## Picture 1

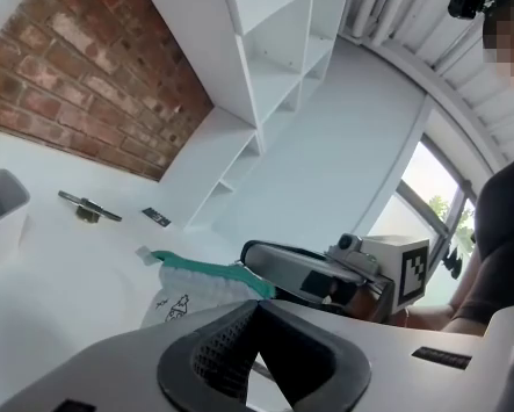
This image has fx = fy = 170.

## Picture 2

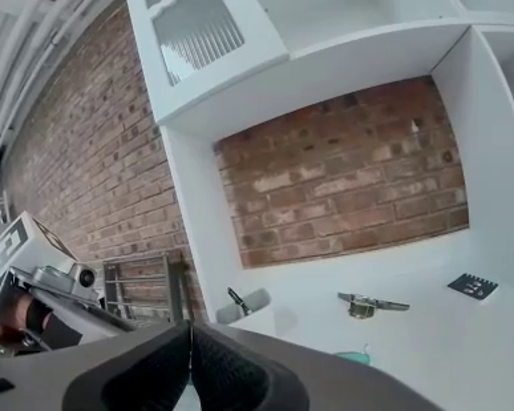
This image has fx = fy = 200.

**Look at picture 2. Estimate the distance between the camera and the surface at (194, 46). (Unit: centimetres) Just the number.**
37

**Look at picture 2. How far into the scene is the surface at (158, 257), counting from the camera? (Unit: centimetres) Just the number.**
80

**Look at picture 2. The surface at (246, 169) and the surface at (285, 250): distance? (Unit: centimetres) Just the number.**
30

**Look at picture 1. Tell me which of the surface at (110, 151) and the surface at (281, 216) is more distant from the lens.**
surface at (281, 216)

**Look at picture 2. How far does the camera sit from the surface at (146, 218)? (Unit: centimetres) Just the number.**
80

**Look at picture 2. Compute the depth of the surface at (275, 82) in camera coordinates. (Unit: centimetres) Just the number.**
41

